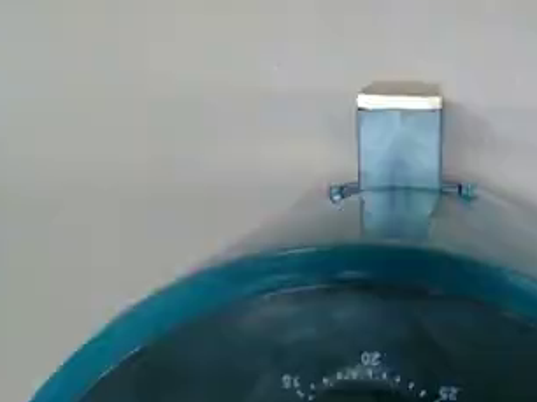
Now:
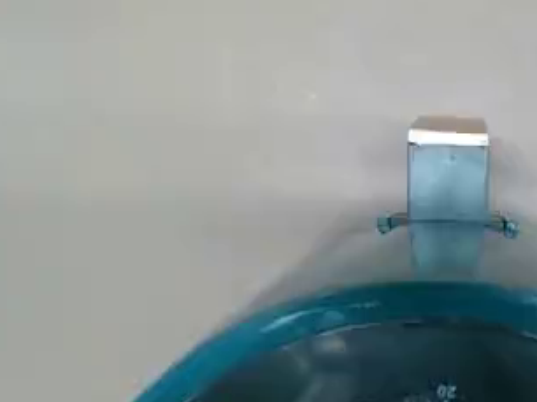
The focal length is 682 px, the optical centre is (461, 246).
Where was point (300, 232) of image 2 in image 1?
[262, 210]
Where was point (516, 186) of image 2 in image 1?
[483, 158]
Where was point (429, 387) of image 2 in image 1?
[356, 356]
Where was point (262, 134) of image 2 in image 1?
[218, 110]
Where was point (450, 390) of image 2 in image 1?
[374, 357]
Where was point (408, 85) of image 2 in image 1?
[367, 54]
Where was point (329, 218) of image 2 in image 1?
[291, 195]
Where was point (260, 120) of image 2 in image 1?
[216, 95]
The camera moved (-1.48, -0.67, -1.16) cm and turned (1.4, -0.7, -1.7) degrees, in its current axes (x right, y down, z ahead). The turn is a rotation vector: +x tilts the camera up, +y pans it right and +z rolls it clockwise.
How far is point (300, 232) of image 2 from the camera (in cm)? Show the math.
Match in image 1: (262, 210)
Lens distortion: small
With the camera's turn undone = (262, 210) rotated by (-1.4, 0.7, 1.7) degrees = (272, 221)
Disparity in x = 272 − 300 = -28 px
Pixels from centre = 272 − 461 = -189 px
Depth = (focal length × move right − pixels from centre × move ahead) ÷ disparity = (682 × (-1.48) − (-189) × (-1.16)) ÷ (-28) = (-1009.36 − 219.24) ÷ (-28) = -1228.6 ÷ (-28) = 43.9 cm
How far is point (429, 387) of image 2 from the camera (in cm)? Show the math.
Match in image 1: (356, 356)
Lens distortion: small
With the camera's turn undone = (356, 356) rotated by (-1.4, 0.7, 1.7) degrees = (361, 370)
Disparity in x = 361 − 429 = -68 px
Pixels from centre = 361 − 461 = -100 px
Depth = (focal length × move right − pixels from centre × move ahead) ÷ disparity = (682 × (-1.48) − (-100) × (-1.16)) ÷ (-68) = (-1009.36 − 116) ÷ (-68) = -1125.36 ÷ (-68) = 16.5 cm
